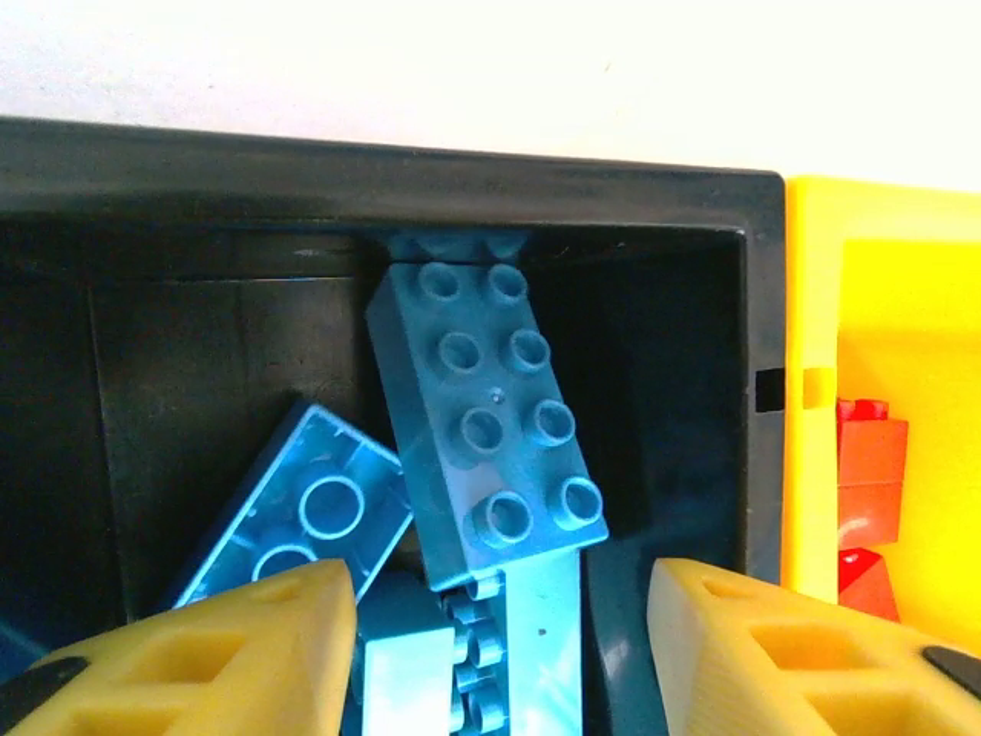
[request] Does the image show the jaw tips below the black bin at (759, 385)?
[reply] Yes
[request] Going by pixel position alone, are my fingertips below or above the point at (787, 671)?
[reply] Above
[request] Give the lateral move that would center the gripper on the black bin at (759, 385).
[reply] Right 4.1 cm
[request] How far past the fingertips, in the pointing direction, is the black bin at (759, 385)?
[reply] 1.6 cm
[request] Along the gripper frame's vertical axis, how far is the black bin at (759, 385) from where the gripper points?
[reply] Up 2.8 cm
